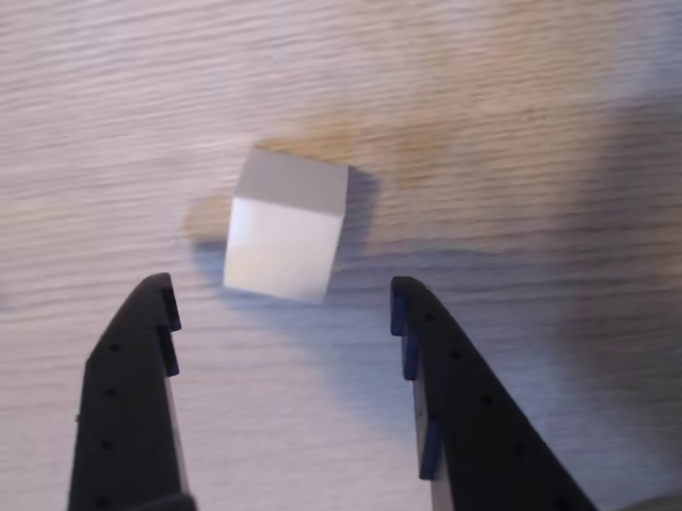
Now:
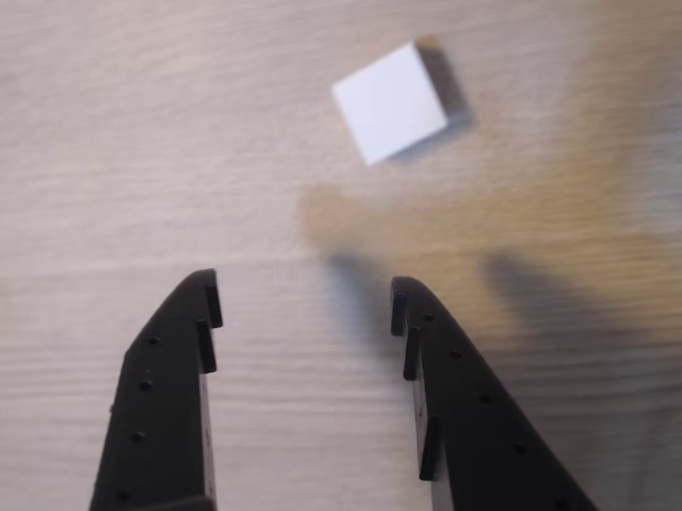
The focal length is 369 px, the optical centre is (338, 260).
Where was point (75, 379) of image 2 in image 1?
[101, 269]
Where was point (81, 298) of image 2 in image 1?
[76, 155]
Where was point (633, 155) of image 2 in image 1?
out of view
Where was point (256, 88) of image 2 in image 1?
out of view
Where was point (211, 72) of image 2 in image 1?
out of view
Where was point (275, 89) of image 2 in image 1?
out of view
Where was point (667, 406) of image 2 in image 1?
out of view
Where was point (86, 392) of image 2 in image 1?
[121, 283]
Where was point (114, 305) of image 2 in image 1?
[127, 160]
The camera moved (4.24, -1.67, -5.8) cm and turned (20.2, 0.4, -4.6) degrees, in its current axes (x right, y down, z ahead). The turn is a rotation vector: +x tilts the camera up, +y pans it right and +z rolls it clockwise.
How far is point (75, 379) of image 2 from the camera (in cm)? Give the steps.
In image 1: (101, 269)
Lens distortion: small
Without the rotation = (101, 269) rotated by (-20.2, -0.4, 4.6) degrees = (76, 385)
Shift in y = 385 - 379 = 6 px, too small to triangulate
Estimated depth ≈ 19.1 cm
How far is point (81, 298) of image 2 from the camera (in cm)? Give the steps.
In image 1: (76, 155)
Lens distortion: small
Without the rotation = (76, 155) rotated by (-20.2, -0.4, 4.6) degrees = (88, 268)
Shift in y = 268 - 298 = -30 px
Pixels from centre = 268 - 260 = 8 px
Depth = (focal length * move down - pixels from centre * move ahead) / shift = (369 * (-1.67) - 8 * (-5.8)) / (-30) = (-616.23 - (-46.4)) / (-30) = -569.83 / (-30) = 19.0 cm
